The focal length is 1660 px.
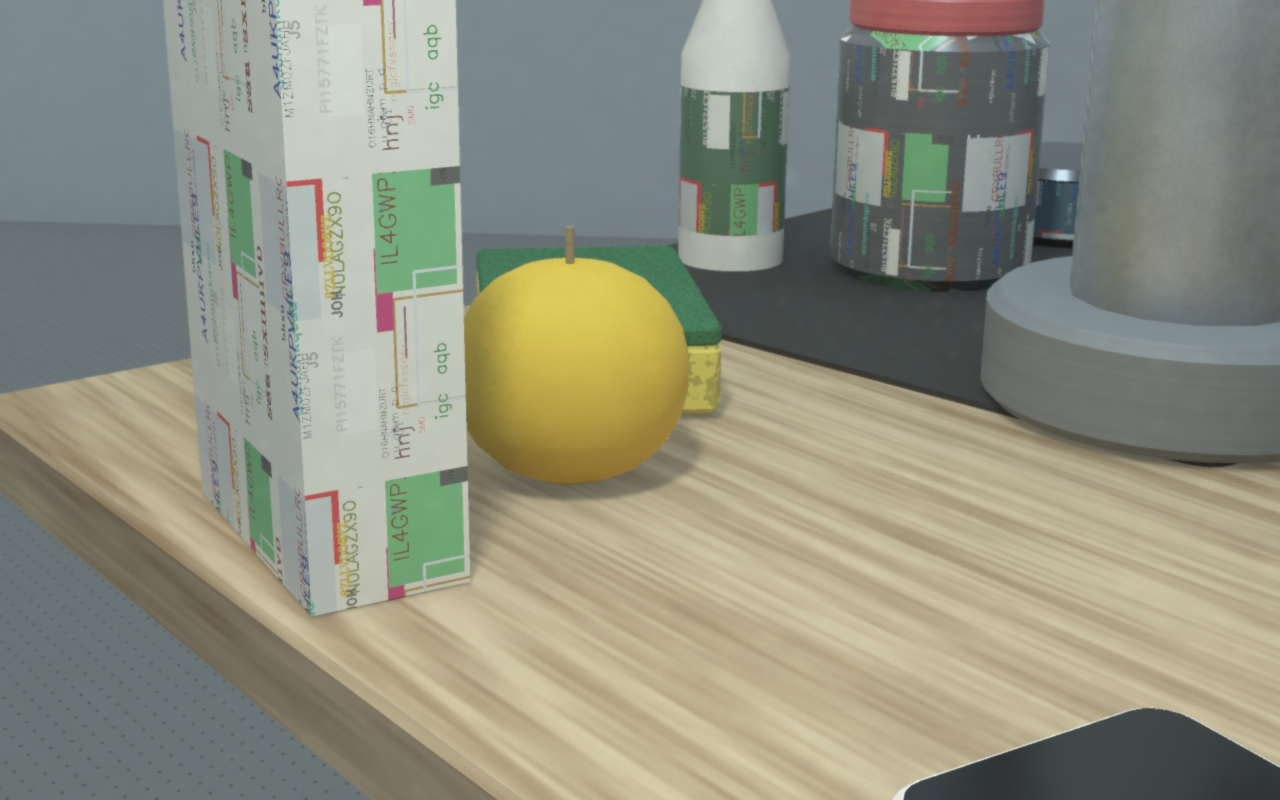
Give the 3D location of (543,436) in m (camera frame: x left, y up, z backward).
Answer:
(0.026, -0.010, -0.440)

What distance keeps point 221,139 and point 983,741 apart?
21.9cm

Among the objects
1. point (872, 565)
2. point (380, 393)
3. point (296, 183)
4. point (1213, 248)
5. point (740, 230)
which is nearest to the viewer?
point (296, 183)

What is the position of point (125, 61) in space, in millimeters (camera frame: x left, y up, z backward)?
(1177, 775, -3806)

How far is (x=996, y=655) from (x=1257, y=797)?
7.9 centimetres

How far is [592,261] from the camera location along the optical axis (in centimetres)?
46.2

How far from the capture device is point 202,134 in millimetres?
404

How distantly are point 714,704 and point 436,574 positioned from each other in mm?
84

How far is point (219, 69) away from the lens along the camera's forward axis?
0.383 meters

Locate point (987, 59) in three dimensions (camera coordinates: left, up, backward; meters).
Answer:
(-0.132, 0.130, -0.634)

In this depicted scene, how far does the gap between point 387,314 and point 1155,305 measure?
244 mm

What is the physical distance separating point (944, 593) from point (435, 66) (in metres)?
0.173

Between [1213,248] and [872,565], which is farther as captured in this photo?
[1213,248]

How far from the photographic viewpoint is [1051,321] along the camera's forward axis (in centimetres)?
49.8

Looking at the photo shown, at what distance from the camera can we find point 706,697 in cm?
35.1

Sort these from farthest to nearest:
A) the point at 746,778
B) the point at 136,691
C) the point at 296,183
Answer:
the point at 136,691
the point at 296,183
the point at 746,778

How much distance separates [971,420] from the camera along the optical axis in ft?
1.720

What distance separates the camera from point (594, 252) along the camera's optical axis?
0.605m

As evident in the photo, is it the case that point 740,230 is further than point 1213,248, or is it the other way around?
point 740,230

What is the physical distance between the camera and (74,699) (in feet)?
5.717

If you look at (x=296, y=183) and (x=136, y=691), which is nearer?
(x=296, y=183)

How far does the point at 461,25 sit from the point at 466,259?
541 mm

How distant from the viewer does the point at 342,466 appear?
378 mm
